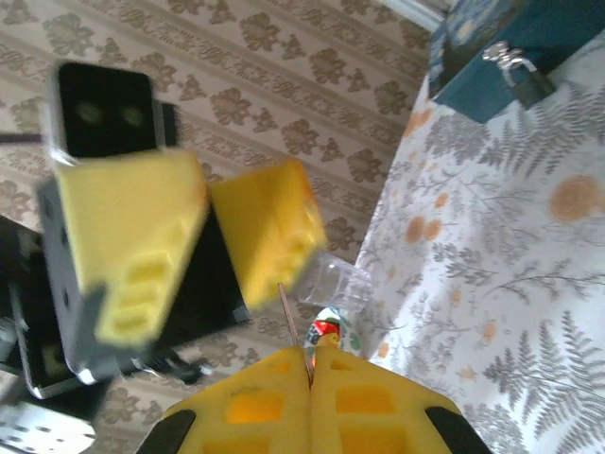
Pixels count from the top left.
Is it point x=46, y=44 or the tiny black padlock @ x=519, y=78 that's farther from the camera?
Point x=46, y=44

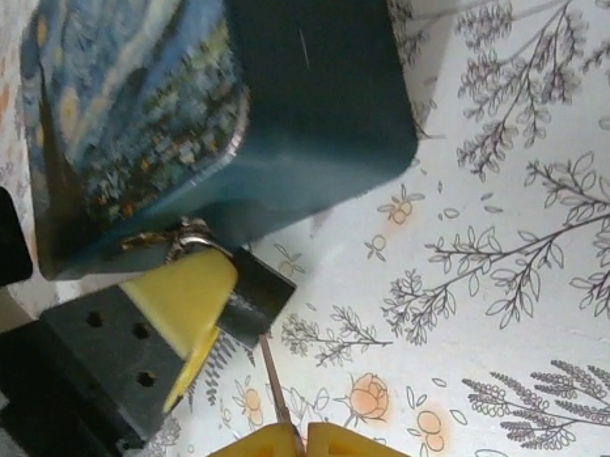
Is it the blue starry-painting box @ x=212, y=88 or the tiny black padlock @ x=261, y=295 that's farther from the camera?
The tiny black padlock

